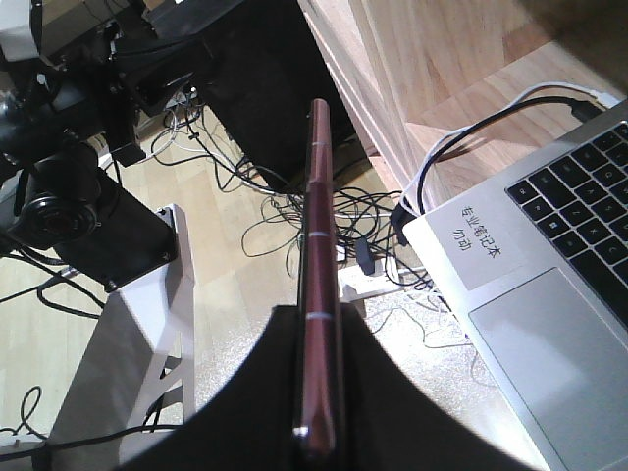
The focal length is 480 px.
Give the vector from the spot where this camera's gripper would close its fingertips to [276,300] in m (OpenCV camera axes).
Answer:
(-0.108, 0.198, 1.252)

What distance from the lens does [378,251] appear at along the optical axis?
129.7 cm

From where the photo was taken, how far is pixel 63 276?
0.570m

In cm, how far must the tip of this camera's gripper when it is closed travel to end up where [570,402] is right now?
25.9

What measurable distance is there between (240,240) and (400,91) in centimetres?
114.3

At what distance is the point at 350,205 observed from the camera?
1.445 m

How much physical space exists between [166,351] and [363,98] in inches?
17.18

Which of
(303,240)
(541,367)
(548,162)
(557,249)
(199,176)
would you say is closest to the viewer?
(303,240)

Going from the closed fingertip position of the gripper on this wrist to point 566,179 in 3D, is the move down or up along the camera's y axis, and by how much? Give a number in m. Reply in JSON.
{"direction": "up", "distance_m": 0.062}

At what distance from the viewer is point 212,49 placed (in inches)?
47.68

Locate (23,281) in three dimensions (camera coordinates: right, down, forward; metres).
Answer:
(-1.095, 0.228, 1.838)

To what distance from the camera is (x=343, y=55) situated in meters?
0.665

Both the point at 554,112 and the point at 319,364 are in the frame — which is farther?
the point at 554,112

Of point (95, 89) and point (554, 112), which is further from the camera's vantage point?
point (554, 112)

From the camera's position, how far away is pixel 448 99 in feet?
1.597

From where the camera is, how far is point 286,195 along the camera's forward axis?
157.5 centimetres

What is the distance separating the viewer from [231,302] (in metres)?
1.426

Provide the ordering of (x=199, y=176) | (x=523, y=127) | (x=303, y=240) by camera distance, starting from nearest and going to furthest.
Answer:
1. (x=303, y=240)
2. (x=523, y=127)
3. (x=199, y=176)

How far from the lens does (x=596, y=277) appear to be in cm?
33.7

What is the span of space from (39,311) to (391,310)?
125.7 cm

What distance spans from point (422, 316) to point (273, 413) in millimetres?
1169

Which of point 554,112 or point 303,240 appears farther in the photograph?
point 554,112

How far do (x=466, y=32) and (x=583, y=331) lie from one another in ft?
0.885

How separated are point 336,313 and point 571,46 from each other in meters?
0.476

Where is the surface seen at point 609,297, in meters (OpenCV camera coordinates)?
(0.197, 0.052, 0.327)

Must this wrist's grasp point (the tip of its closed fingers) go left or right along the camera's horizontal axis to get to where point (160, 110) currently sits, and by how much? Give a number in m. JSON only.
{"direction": "left", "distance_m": 0.133}

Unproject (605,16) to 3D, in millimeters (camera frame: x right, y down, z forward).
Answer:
(280, -197, 470)
